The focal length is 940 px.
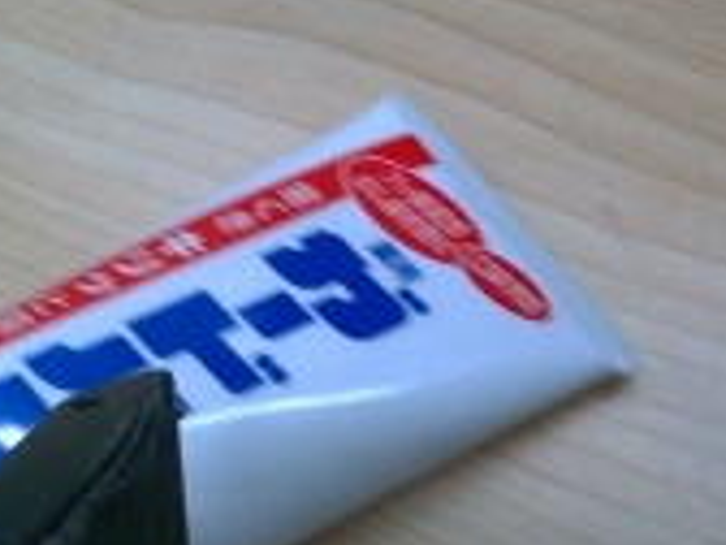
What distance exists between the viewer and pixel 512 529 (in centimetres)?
13.5

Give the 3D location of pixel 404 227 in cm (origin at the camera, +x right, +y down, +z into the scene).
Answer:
(0.7, -0.7, 14.4)

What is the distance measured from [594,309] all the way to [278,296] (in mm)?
50

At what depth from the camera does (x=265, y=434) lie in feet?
0.41

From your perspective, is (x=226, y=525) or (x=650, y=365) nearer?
(x=226, y=525)

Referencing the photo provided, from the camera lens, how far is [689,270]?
0.15m

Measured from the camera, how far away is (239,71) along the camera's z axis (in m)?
0.18

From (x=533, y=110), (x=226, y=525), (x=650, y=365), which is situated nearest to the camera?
(x=226, y=525)

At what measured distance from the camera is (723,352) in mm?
146

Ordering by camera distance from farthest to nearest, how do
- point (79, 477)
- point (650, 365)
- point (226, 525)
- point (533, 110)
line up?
point (533, 110) → point (650, 365) → point (226, 525) → point (79, 477)

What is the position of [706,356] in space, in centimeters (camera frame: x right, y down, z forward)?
(5.5, 1.3, 14.6)

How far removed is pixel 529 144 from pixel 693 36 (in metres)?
0.04

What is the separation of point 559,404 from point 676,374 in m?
0.02

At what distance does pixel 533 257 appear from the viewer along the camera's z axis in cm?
14.7

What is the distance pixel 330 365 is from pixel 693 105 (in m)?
0.09

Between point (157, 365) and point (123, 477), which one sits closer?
point (123, 477)

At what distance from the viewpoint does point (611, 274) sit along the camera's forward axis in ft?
0.51

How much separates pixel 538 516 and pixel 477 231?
44mm

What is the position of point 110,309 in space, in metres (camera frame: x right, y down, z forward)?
(-0.035, 0.005, 0.133)

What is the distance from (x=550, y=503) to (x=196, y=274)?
6.2 centimetres

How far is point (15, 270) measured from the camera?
16.5 centimetres

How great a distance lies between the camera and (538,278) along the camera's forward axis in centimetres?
14.3

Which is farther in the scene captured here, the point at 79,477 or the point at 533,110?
the point at 533,110
